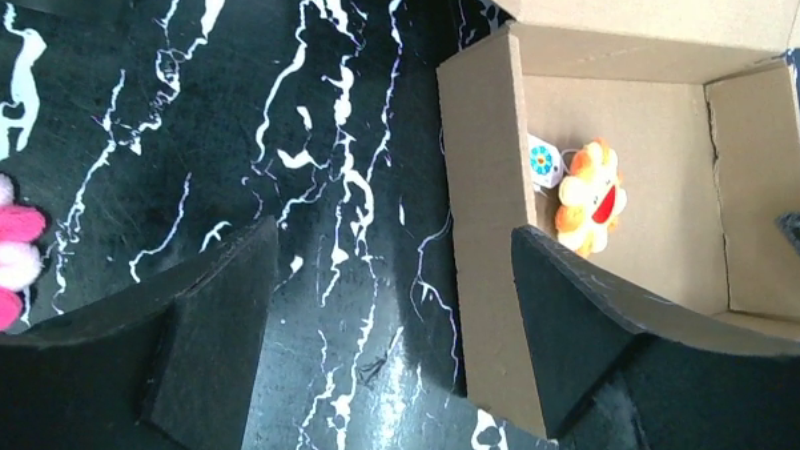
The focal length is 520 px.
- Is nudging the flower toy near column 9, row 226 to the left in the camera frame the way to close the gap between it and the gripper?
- no
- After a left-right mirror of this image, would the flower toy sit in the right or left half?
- right
